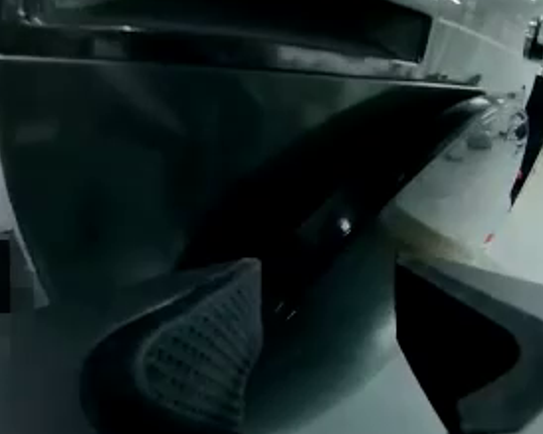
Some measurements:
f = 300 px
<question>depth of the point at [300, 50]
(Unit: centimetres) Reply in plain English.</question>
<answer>In this image, the depth of the point at [300, 50] is roughly 11.6 centimetres.</answer>
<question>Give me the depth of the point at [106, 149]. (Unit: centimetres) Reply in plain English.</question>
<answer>Along the camera's viewing axis, the point at [106, 149] is 11.2 centimetres out.</answer>
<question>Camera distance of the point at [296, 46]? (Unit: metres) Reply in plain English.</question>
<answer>The z-distance from the camera to the point at [296, 46] is 0.114 metres.</answer>
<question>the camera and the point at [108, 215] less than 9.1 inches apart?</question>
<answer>yes</answer>
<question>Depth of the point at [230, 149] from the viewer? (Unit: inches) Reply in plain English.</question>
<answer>The depth of the point at [230, 149] is 5.3 inches.</answer>
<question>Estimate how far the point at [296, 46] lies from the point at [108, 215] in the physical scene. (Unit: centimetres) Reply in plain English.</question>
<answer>The vector from the point at [108, 215] to the point at [296, 46] has a length of 11.1 centimetres.</answer>
